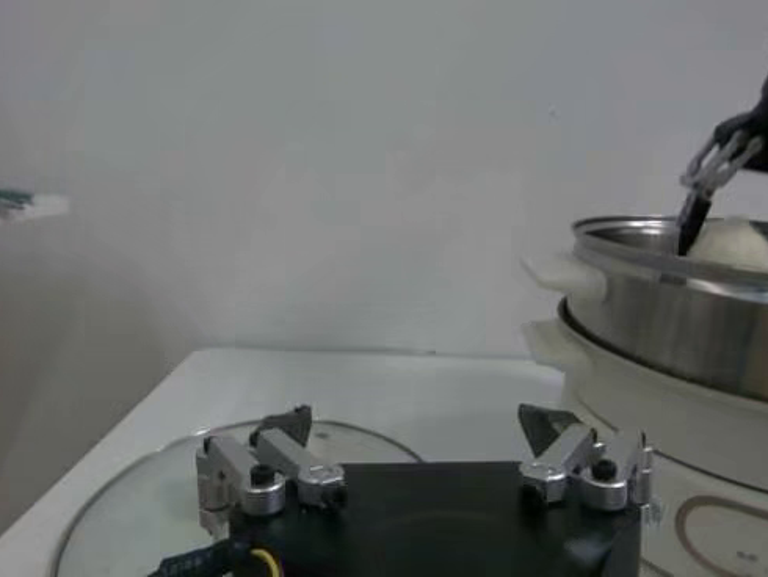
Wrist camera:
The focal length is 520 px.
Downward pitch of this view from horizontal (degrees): 15
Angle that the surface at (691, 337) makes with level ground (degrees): 90
